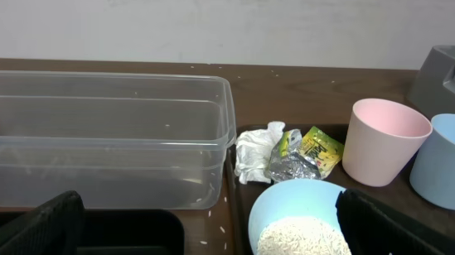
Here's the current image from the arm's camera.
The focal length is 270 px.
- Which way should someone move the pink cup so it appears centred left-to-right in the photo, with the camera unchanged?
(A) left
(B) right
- A
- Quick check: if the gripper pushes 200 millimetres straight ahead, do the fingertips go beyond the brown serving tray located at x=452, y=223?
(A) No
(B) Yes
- B
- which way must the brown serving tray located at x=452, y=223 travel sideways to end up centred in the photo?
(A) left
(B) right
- A
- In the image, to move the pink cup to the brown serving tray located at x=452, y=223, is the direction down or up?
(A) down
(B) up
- A
